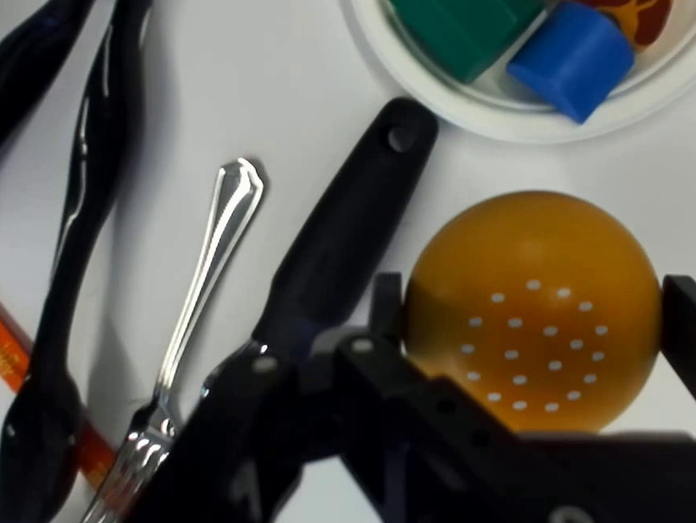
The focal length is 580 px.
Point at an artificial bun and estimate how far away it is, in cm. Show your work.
Pixel: (532, 259)
Edge pixels: (432, 238), (647, 379)
Size in pixels = sqrt((647 - 432)^2 + (379 - 238)^2) = 257 px
Physical size: about 7.0 cm
Depth = focal length * physical size / size in pixels = 580 * 7.0 / 257 = 15.8 cm
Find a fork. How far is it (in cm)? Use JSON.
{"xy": [213, 247], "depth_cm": 26.1}
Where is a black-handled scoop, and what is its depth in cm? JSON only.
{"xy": [352, 219], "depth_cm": 21.9}
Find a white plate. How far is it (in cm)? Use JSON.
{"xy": [544, 130], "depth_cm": 21.5}
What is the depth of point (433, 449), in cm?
8.6
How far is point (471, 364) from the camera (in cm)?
15.8
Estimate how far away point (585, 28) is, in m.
0.195
